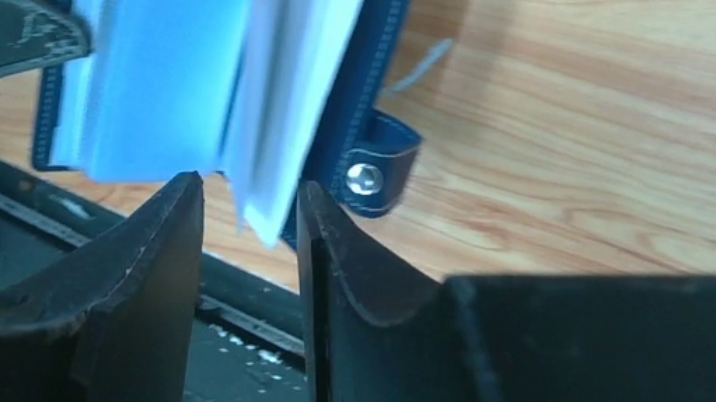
The card holder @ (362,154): nearer than 10 centimetres to the end effector's fingertips? Answer yes or no. -> yes
